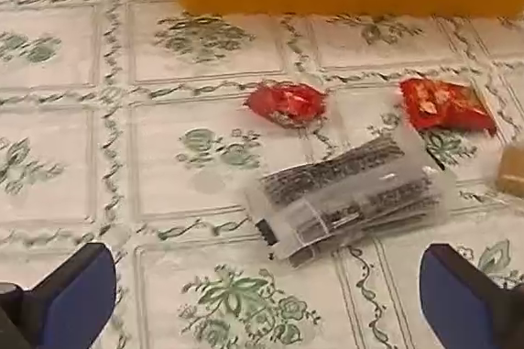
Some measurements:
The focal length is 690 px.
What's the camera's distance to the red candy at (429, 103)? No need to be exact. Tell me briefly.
I'd say 33 cm.
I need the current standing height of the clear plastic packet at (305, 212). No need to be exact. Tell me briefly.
I'd say 2 cm.
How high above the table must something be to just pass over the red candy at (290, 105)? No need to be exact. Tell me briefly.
Its top is 2 cm up.
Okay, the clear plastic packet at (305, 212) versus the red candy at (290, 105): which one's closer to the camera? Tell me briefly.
Going with the clear plastic packet.
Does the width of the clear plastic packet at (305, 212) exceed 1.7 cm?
Yes.
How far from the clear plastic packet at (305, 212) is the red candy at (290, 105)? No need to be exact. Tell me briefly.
Close to 6 cm.
